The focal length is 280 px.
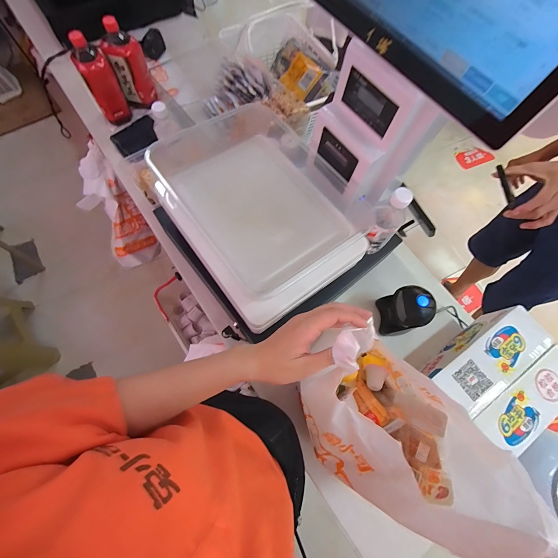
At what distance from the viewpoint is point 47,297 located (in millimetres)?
1368

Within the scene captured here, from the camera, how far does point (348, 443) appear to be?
1.352ft

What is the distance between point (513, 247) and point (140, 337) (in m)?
1.733

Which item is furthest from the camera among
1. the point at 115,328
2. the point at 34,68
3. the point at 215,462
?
the point at 34,68

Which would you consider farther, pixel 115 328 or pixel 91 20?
pixel 115 328

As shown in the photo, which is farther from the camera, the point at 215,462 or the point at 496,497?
the point at 496,497

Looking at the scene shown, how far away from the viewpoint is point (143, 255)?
99.2 cm

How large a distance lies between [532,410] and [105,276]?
5.369 feet

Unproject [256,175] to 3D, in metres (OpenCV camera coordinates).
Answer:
(-0.046, -0.216, 0.580)

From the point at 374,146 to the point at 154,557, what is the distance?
531mm

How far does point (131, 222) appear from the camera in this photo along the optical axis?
934 millimetres

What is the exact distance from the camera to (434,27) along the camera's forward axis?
0.294 m

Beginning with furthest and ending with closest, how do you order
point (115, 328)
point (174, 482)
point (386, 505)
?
1. point (115, 328)
2. point (386, 505)
3. point (174, 482)

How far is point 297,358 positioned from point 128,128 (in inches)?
32.90

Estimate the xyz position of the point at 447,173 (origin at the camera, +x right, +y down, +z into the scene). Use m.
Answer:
(1.055, -0.659, 1.738)

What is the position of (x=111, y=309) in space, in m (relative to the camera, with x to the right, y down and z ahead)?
(-0.824, 0.152, 1.370)

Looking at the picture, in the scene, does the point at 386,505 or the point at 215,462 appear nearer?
the point at 215,462

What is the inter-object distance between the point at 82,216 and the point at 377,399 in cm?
152.4

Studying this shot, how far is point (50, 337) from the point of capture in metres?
1.295

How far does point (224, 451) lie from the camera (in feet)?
1.061

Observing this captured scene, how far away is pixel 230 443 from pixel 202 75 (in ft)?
3.072

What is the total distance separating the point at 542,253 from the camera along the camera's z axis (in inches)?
34.12

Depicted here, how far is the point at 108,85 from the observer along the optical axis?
2.310 feet
